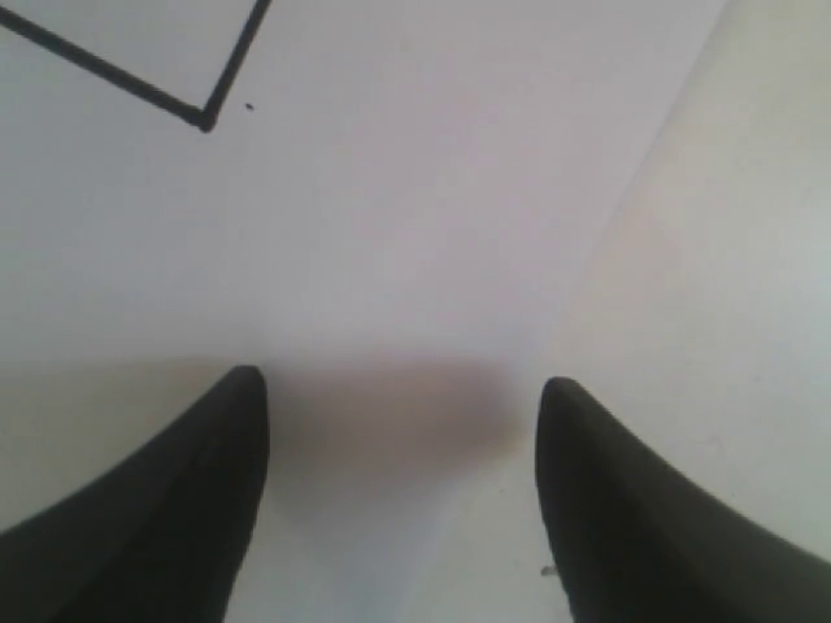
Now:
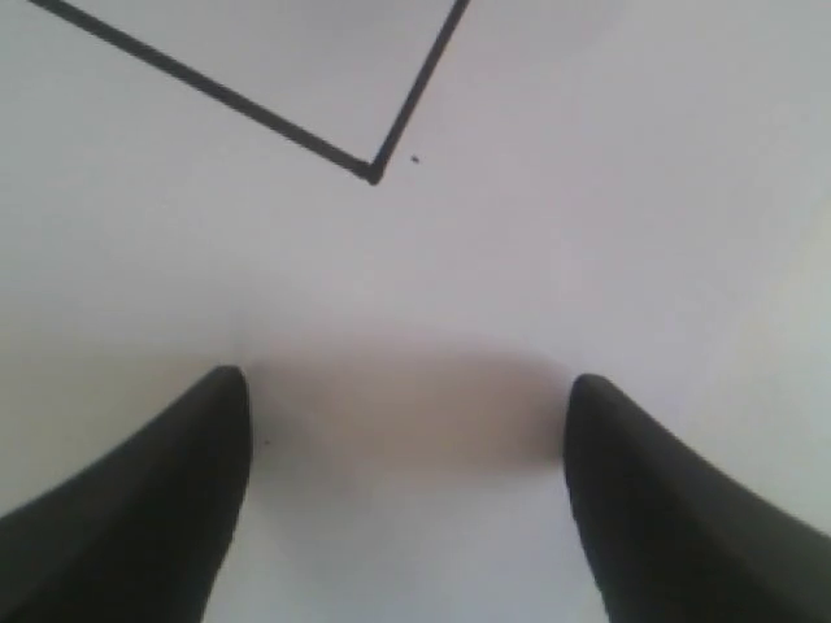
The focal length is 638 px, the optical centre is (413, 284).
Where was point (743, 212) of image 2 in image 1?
[621, 120]
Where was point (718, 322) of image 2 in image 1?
[607, 226]
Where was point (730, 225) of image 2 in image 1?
[611, 133]
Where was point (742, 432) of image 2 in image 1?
[636, 328]
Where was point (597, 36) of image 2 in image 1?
out of view
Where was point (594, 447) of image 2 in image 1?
on the gripper
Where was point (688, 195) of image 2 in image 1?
[571, 107]
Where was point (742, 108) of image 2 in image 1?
[613, 21]
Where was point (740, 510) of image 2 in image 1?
on the gripper
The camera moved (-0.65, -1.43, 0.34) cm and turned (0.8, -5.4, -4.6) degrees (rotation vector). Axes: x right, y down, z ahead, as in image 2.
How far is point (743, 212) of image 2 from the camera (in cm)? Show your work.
Match in image 1: (621, 120)
Lens distortion: small
Corrected for the turn = (621, 120) rotated by (-0.8, 5.4, 4.6) degrees = (702, 144)
Parallax in y = 144 - 212 = -68 px
Pixels from centre = 144 - 284 = -140 px
Depth = (focal length * move down - pixels from centre * move ahead) / parallax = (638 * (-1.43) - (-140) * 0.34) / (-68) = (-912.34 - (-47.6)) / (-68) = -864.74 / (-68) = 12.7 cm
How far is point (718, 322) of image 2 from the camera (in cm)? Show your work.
Match in image 1: (607, 226)
Lens distortion: small
Corrected for the turn = (607, 226) rotated by (-0.8, 5.4, 4.6) degrees = (678, 252)
Parallax in y = 252 - 322 = -70 px
Pixels from centre = 252 - 284 = -32 px
Depth = (focal length * move down - pixels from centre * move ahead) / parallax = (638 * (-1.43) - (-32) * 0.34) / (-70) = (-912.34 - (-10.88)) / (-70) = -901.46 / (-70) = 12.9 cm
